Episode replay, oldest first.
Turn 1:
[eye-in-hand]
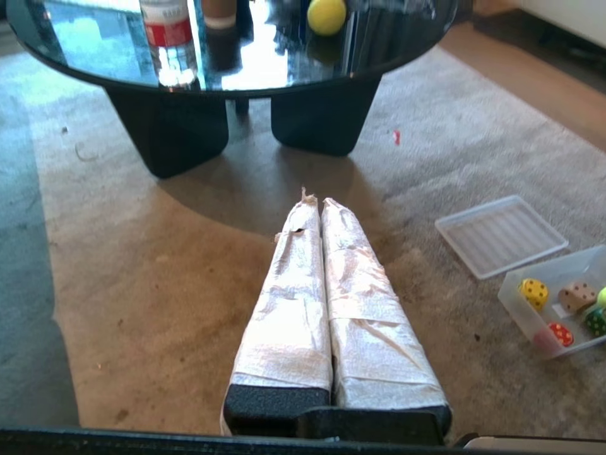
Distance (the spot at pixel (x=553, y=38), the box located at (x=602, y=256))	1275 millimetres
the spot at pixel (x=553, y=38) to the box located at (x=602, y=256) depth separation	851 millimetres
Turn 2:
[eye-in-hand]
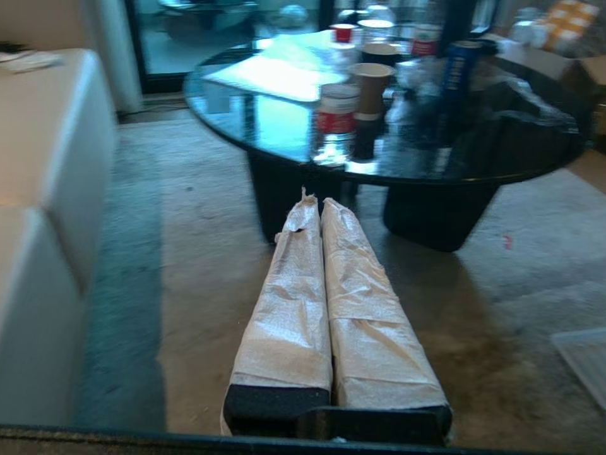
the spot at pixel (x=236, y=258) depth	1140 millimetres
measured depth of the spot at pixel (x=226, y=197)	1377 millimetres
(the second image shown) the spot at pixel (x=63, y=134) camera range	787 millimetres
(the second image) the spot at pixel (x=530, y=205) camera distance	1435 millimetres
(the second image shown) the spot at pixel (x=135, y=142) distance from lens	1662 millimetres
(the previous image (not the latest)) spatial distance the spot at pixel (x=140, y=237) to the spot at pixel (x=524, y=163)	1098 millimetres
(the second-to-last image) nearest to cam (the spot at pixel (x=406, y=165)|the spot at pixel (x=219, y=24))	the spot at pixel (x=219, y=24)
